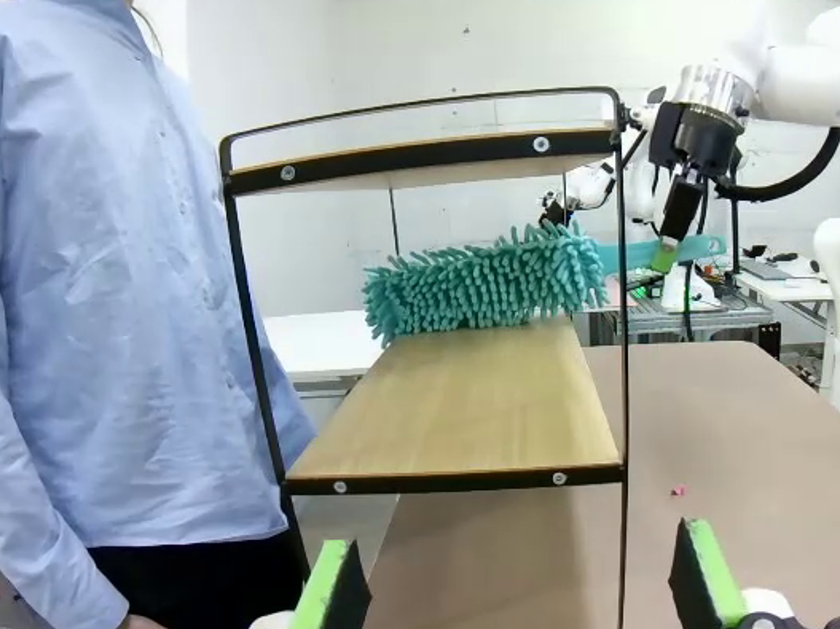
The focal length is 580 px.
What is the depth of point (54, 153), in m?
0.337
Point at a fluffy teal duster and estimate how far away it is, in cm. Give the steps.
Position in the image: (482, 281)
Opposite edges: (365, 309), (600, 258)
Apparent span = sqrt((600 - 365)^2 + (309 - 258)^2) = 240 px
Physical span: about 27.9 cm
Depth = focal length * physical span / apparent span = 580 * 27.9 / 240 = 67.4 cm
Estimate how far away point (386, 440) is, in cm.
37.4
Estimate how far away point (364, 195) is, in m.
3.461
